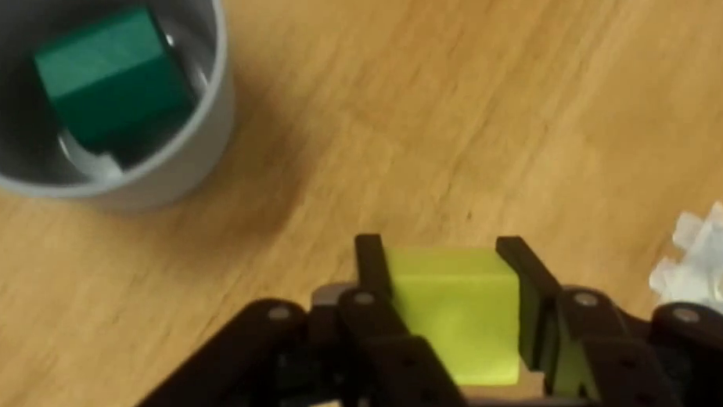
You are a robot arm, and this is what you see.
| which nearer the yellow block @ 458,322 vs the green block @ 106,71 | The yellow block |
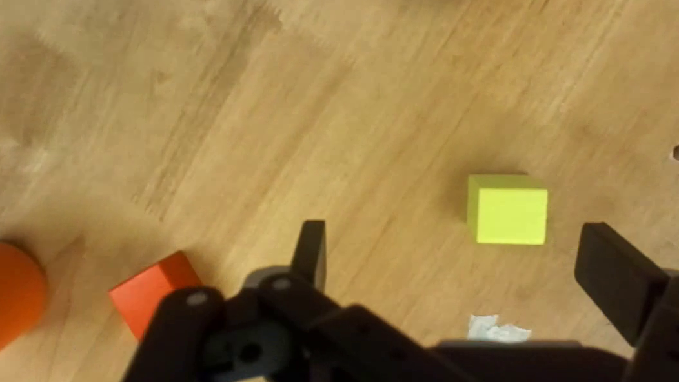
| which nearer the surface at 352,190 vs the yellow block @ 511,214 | The yellow block @ 511,214 |
